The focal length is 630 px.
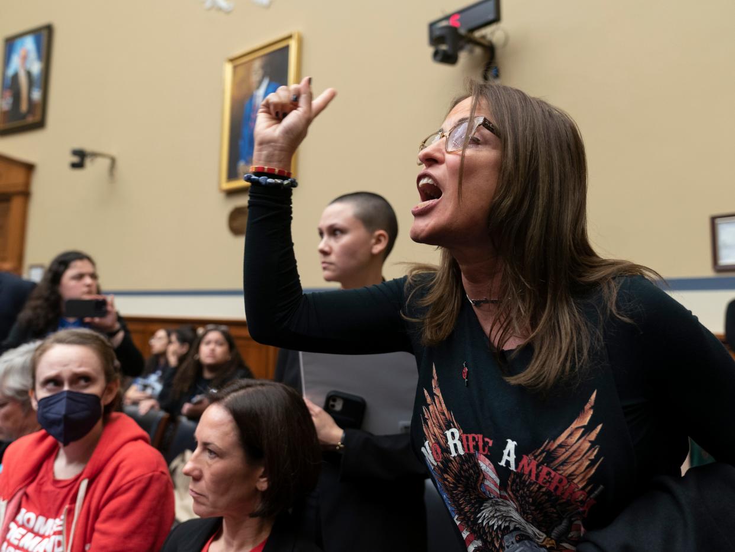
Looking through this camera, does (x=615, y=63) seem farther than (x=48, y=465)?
Yes

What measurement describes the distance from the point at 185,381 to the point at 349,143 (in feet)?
8.75

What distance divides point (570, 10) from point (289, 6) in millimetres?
3085

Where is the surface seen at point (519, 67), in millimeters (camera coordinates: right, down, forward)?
(1160, -1583, 4762)

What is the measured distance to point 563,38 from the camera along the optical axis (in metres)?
4.53

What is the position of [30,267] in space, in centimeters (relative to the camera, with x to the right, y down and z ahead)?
(-468, -12, 868)

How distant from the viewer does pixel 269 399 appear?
1.57 metres

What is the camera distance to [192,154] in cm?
720

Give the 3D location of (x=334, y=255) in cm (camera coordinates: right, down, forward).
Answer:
(-11, -7, 209)

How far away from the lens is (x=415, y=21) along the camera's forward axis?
544 centimetres

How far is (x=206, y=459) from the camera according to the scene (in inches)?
60.3

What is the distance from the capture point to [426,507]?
1.83m

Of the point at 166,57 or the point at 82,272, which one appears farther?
the point at 166,57

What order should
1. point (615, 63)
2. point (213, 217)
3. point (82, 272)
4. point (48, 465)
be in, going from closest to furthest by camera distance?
point (48, 465), point (82, 272), point (615, 63), point (213, 217)

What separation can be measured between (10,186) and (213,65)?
3932 mm

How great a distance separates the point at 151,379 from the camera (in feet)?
18.4

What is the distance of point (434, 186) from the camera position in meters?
1.11

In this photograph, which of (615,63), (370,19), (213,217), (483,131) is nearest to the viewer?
(483,131)

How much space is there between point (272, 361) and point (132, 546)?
4.44 metres

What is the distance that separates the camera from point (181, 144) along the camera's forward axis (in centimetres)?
731

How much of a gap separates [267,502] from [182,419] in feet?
5.50

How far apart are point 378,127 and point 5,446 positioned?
415 centimetres

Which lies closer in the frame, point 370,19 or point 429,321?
point 429,321
